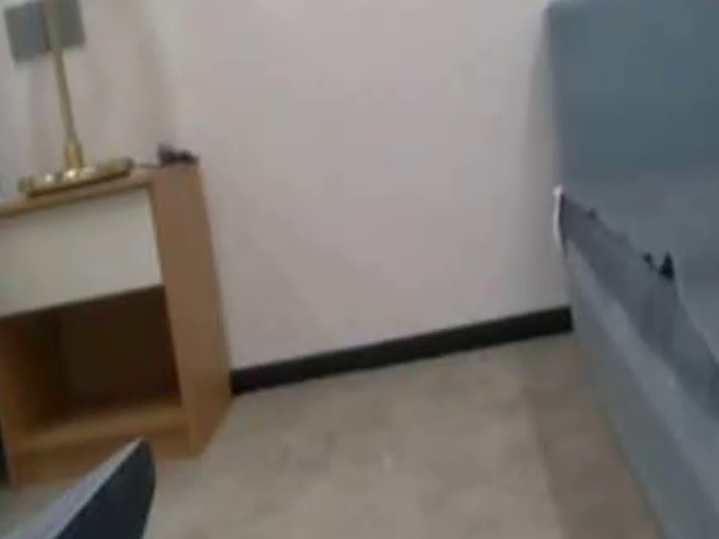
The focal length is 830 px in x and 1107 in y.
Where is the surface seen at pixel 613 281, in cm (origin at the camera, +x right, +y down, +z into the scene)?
(32.6, 1.1, 102.8)

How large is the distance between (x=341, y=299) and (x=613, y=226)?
93.6 cm

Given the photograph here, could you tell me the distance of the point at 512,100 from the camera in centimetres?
180.6

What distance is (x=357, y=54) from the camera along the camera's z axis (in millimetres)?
1832

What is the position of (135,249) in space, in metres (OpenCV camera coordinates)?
(-0.421, -0.029, 1.606)

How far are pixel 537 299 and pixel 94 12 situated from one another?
3.637ft

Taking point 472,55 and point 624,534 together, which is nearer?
point 624,534

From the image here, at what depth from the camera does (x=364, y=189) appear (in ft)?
6.121

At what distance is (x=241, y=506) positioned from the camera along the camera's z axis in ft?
4.573

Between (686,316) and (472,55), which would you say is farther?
(472,55)

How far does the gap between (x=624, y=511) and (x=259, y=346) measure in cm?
102.4

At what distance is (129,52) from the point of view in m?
1.890

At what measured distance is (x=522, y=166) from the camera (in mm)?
1821

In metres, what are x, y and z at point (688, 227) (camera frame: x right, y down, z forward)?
(0.389, -0.037, 0.942)

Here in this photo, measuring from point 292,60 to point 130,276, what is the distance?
517 millimetres

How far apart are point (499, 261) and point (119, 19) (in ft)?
3.099

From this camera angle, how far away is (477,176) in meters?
1.833

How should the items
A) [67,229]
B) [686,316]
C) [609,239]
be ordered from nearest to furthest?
[686,316] → [609,239] → [67,229]

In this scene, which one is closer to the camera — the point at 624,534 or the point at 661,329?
the point at 661,329

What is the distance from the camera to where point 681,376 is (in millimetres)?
715

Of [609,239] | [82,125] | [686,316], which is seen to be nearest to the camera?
[686,316]

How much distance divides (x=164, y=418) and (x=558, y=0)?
1.016m

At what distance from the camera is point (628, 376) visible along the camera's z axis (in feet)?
3.279
